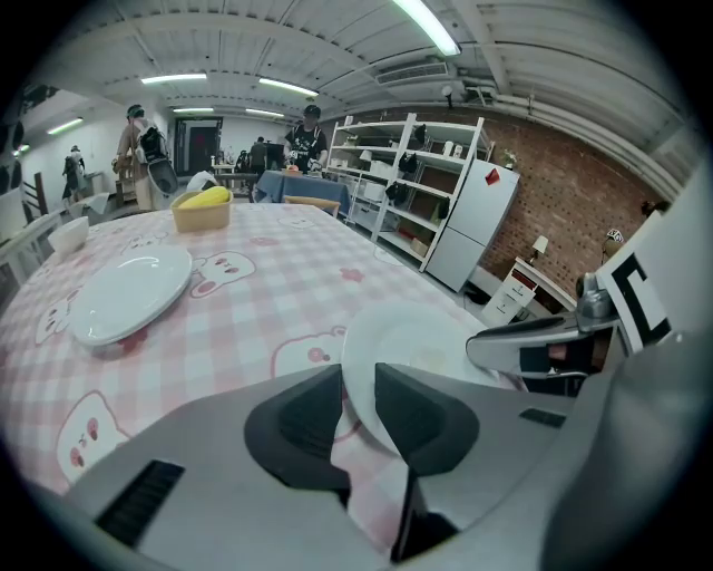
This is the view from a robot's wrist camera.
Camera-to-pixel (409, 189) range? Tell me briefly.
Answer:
Roughly 2.609 metres from the viewpoint.
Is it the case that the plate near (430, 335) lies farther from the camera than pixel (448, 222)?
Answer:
Nope.
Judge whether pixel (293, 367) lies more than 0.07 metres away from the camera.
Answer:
Yep.
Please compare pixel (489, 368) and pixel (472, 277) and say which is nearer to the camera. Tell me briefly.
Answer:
Pixel (489, 368).
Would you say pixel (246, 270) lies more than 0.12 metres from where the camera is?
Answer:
Yep.
